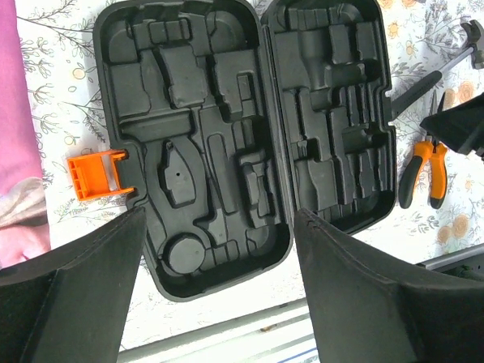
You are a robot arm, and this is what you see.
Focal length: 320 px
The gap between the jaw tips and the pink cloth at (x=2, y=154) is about 164 mm.
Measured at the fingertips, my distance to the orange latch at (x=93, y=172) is 152 mm.
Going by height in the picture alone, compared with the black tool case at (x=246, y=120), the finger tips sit lower.
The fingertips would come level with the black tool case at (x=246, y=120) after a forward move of 151 mm.
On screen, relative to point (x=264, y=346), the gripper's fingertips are higher.
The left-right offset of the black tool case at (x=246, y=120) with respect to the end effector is 24 mm to the right.
